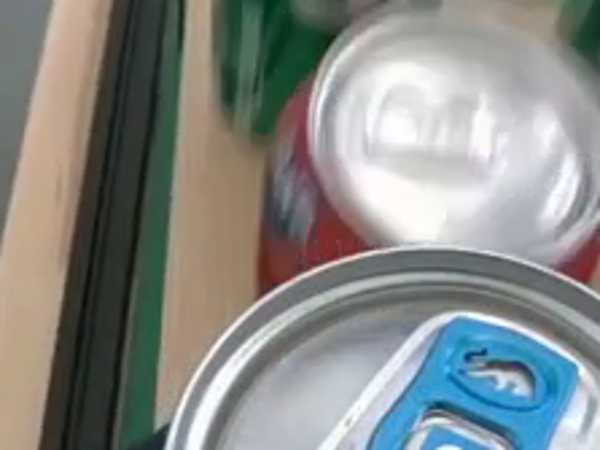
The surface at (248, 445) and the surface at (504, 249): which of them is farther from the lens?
surface at (504, 249)
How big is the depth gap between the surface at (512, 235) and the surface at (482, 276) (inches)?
2.2
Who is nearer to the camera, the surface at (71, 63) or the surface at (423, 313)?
surface at (423, 313)
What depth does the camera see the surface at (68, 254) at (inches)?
12.4
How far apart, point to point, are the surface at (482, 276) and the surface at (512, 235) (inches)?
2.3
